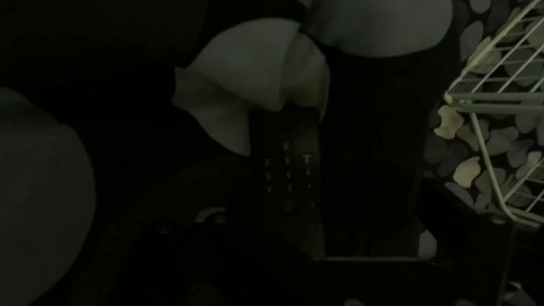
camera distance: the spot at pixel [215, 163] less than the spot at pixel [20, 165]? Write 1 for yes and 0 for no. 0
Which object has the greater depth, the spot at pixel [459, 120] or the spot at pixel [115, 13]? The spot at pixel [459, 120]
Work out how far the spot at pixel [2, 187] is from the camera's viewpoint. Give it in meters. Roughly 0.109 m
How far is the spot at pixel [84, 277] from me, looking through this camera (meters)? Roughly 0.126 m
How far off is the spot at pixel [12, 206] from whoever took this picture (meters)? Roughly 0.110 m
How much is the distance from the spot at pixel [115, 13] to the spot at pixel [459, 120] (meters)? Roughly 0.346 m
